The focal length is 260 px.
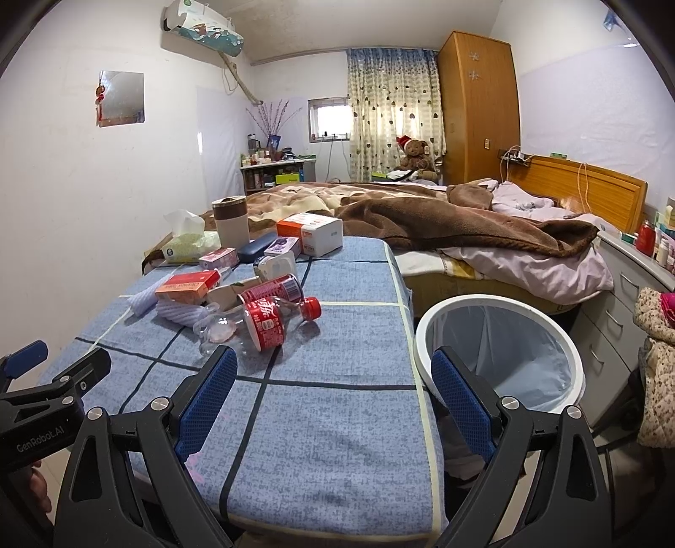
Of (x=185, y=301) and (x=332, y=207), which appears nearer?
(x=185, y=301)

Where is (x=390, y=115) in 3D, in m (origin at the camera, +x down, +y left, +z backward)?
(-1.706, -0.612, -2.250)

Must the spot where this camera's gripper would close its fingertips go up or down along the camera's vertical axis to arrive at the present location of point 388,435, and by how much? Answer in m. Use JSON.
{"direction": "down", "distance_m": 0.095}

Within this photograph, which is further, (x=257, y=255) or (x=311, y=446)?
(x=257, y=255)

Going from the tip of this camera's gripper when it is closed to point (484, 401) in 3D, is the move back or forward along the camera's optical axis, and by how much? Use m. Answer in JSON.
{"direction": "back", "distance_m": 0.061}

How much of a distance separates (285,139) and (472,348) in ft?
9.349

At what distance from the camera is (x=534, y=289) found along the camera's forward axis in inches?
24.17

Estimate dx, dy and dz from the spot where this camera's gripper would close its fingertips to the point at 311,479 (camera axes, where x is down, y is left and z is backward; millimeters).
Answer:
(115, 16, -27)

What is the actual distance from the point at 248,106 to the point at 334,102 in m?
0.940

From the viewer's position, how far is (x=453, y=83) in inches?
62.76

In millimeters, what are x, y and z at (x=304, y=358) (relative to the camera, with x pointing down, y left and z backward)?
(88, 30, -284)

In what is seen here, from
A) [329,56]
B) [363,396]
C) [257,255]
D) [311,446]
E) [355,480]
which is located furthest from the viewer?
[329,56]

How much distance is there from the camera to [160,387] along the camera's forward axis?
0.234 m

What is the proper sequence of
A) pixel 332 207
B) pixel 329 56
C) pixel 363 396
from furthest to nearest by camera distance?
pixel 329 56 → pixel 332 207 → pixel 363 396

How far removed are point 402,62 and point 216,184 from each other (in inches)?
88.76

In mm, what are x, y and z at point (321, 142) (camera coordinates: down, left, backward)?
(-1496, 102, -2549)

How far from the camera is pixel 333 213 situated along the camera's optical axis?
100.8 cm

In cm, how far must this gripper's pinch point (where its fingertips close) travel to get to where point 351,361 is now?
15.7

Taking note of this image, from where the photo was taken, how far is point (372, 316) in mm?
348

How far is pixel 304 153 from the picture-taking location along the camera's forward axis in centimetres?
261.7

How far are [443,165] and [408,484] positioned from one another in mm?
2825

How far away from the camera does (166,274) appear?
0.517m

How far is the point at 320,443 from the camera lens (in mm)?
187

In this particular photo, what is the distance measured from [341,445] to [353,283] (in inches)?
11.01

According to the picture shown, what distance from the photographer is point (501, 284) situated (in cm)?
67.1

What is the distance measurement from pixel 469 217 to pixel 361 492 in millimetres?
783

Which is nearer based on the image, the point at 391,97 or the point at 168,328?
the point at 168,328
